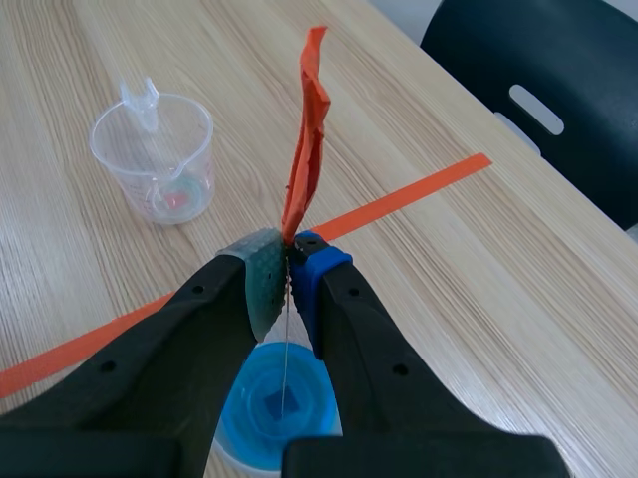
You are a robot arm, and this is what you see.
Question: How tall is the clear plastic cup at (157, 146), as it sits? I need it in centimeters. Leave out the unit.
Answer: 8.9

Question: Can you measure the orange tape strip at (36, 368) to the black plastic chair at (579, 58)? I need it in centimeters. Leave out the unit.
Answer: 69.5

